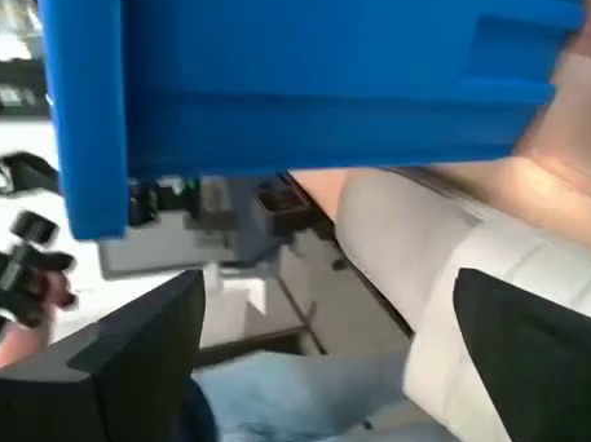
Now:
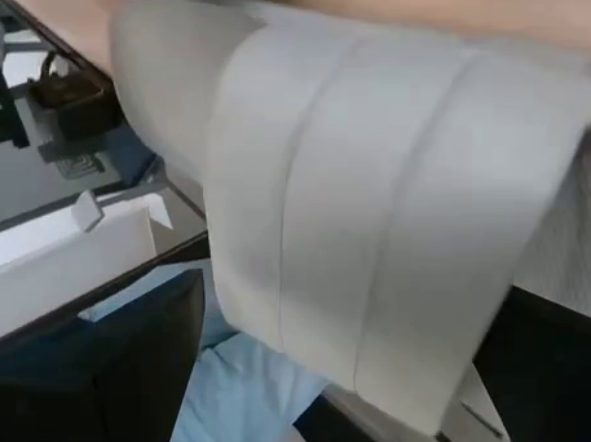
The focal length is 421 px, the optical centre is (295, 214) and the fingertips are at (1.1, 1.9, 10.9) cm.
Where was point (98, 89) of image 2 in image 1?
[304, 204]
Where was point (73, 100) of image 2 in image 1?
[286, 208]
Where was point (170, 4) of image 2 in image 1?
[397, 178]
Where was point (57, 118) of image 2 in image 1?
[274, 218]
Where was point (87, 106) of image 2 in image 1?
[294, 214]
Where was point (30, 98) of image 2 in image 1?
[257, 199]
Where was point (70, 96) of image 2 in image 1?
[284, 205]
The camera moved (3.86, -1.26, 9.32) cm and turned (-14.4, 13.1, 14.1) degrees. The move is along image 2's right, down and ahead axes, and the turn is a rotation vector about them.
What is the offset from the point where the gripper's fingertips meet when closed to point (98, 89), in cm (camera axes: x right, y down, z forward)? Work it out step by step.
In image 1: (304, 204)
Lens distortion: small
Without the rotation = (304, 204) rotated by (14.4, -13.1, -14.1) degrees = (189, 105)
Shift in x = 189 - 98 = 91 px
Pixels from centre = 189 - 295 = -106 px
Depth = (focal length * move right - pixels from centre * move ahead) / shift = (421 * 3.86 - (-106) * 9.32) / 91 = (1625.06 - (-987.92)) / 91 = 2612.98 / 91 = 28.7 cm
Right of the camera = (x - centre x) * depth / focal length = (98 - 295) * 28.7 / 421 = -13.4 cm
Down from the camera = (y - centre y) * depth / focal length = (89 - 214) * 28.7 / 421 = -8.5 cm
Offset = (right, down, depth) - fingertips = (-13.4, -8.5, 28.7) - (1.1, 1.9, 10.9) = (-14.5, -10.4, 17.8) cm
Between the fingers? no
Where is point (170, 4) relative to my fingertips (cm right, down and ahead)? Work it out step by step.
In image 1: (397, 178)
Lens distortion: small
Without the rotation = (397, 178) rotated by (14.4, -13.1, -14.1) degrees = (277, 57)
Shift in x = 277 - 170 = 107 px
Pixels from centre = 277 - 295 = -18 px
Depth = (focal length * move right - pixels from centre * move ahead) / shift = (421 * 3.86 - (-18) * 9.32) / 107 = (1625.06 - (-167.76)) / 107 = 1792.82 / 107 = 16.8 cm
Right of the camera: about -5.1 cm
Down from the camera: about -8.5 cm
Offset = (right, down, depth) - fingertips = (-5.1, -8.5, 16.8) - (1.1, 1.9, 10.9) = (-6.2, -10.4, 5.9) cm
Between the fingers? no
